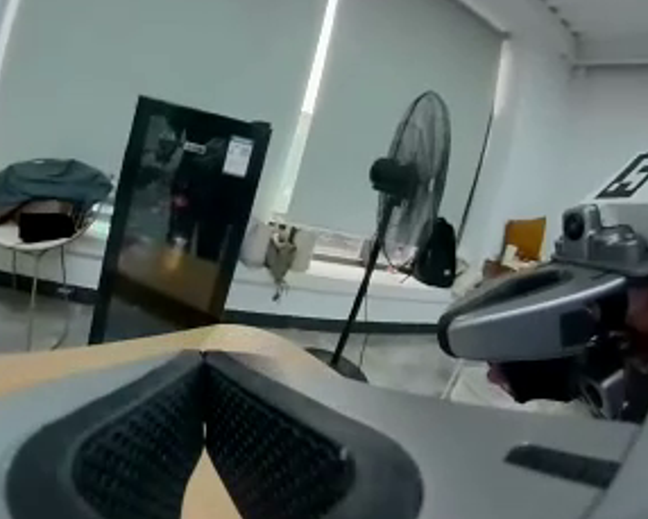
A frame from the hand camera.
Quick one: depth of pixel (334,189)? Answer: 2.27 m
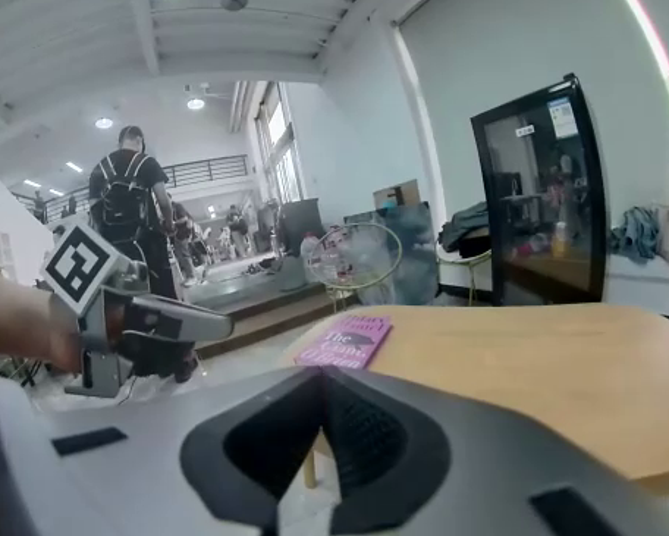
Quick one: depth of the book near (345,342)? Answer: 0.54 m
